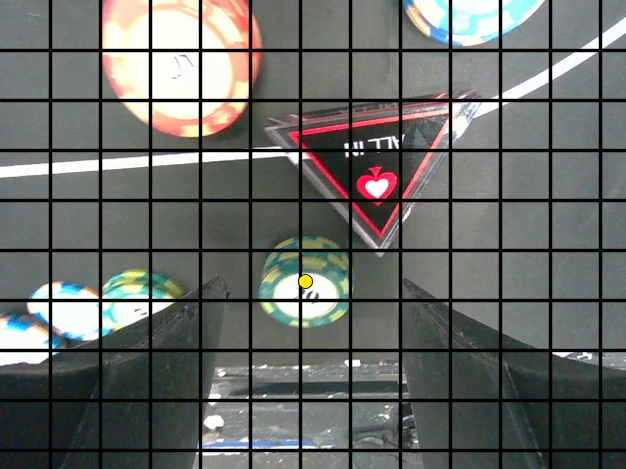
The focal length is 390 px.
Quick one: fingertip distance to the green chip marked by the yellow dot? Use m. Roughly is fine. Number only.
0.01

